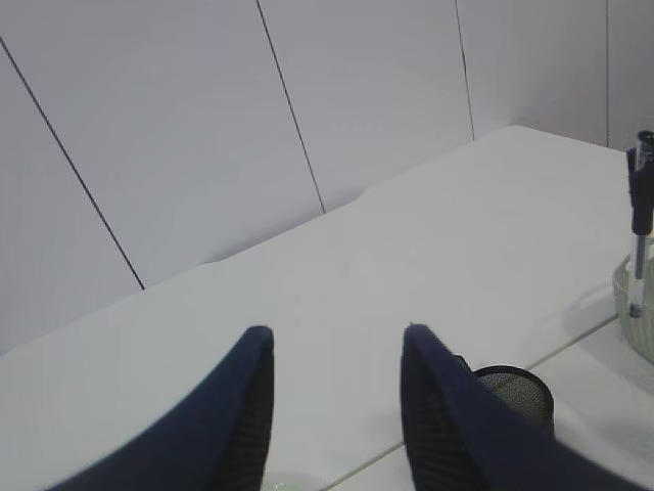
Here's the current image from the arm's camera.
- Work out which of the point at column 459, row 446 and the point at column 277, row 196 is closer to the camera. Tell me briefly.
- Closer: the point at column 459, row 446
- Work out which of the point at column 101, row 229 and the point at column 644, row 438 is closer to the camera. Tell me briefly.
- Closer: the point at column 644, row 438
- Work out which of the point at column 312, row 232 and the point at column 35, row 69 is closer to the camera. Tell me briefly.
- Closer: the point at column 35, row 69
